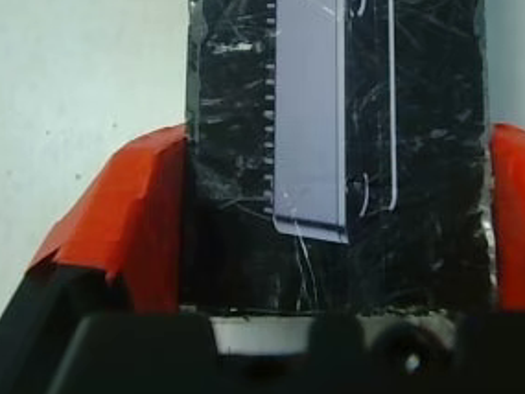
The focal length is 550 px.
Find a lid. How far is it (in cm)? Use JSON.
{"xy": [332, 4], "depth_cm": 11.0}
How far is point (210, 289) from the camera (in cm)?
10.6
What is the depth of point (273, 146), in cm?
10.8
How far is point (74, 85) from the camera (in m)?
0.14
